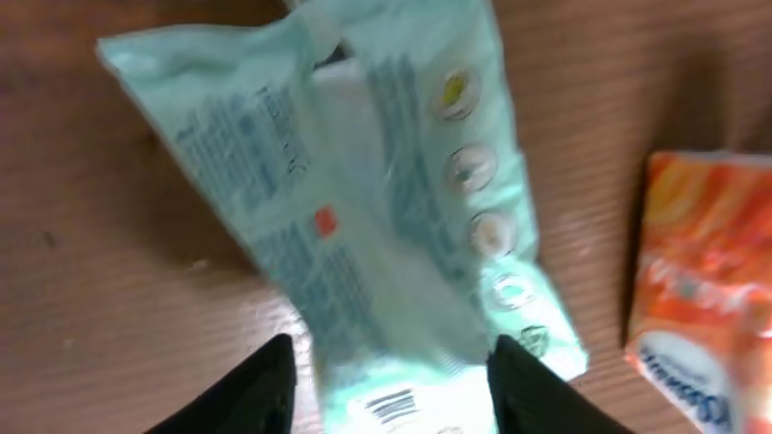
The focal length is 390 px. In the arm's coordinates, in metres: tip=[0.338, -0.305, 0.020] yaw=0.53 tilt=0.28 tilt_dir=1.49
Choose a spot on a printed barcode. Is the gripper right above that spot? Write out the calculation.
Printed barcode: at (392, 408)
Going straight down, the gripper lands at: (384, 355)
Error right in the image ≈ 0.002 m
Error up in the image ≈ -0.014 m
Image right, in the arm's axes = (cos(yaw), sin(yaw)) = (cos(0.53), sin(0.53)) = (0.863, 0.506)
Image up, in the arm's axes = (-sin(yaw), cos(yaw)) = (-0.506, 0.863)
Move = error right * image right + error up * image up = 0.002 * (0.863, 0.506) + (-0.014) * (-0.506, 0.863) = (0.009, -0.011) m
Goal = tip + move = (0.338, -0.305) + (0.009, -0.011) = (0.347, -0.316) m
Distance to move = sqrt(0.009^2 + (-0.011)^2) = 0.014 m
Lined up (within 0.02 m)? 0.014 < 0.02, so yes
